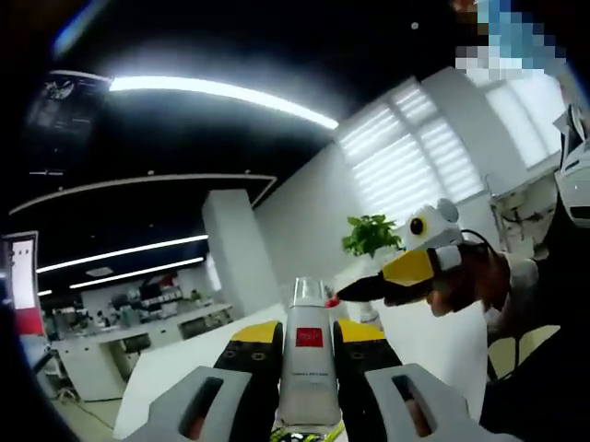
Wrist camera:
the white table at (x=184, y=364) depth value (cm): 44
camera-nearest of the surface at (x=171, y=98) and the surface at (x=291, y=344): surface at (x=291, y=344)
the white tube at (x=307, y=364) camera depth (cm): 8
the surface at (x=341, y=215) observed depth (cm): 288
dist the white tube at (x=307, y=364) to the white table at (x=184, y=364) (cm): 65
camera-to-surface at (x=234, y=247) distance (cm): 283
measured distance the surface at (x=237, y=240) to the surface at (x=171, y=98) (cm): 222
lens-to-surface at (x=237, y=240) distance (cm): 289
